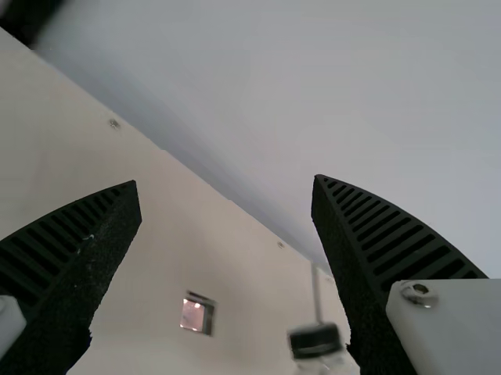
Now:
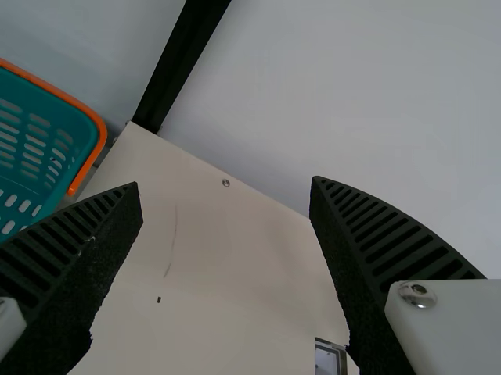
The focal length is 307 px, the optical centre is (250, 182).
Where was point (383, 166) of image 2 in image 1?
[272, 131]
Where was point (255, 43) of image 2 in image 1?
out of view
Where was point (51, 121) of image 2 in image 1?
out of view
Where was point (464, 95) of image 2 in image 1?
[350, 80]
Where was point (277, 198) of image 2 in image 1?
[164, 144]
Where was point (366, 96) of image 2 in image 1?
[270, 56]
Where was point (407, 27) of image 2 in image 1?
out of view
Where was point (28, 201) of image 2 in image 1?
out of view
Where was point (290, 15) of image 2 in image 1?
out of view
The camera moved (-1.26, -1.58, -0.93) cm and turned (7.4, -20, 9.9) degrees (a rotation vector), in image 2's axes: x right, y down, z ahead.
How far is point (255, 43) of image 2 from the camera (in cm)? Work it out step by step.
In image 1: out of view, so can't triangulate
Depth ≈ 38.5 cm
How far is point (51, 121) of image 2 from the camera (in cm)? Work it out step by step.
In image 1: out of view, so can't triangulate
Depth ≈ 35.9 cm
